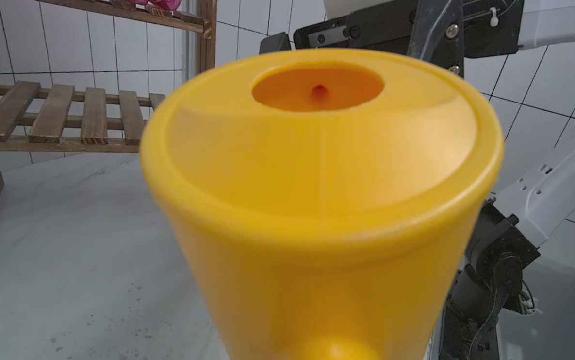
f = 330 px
In this image, the depth of the point at column 554, row 111 is roughly 22 inches.
Depth comparison of the point at column 275, row 173 and the point at column 119, row 285: the farther is the point at column 119, row 285.
Between the point at column 445, row 345 and the point at column 275, row 173, the distance is 16 inches.
From where the picture was taken, the point at column 545, row 205 is about 14 inches away.
Along the camera's viewing axis, the point at column 6, row 250 is 16 inches out.
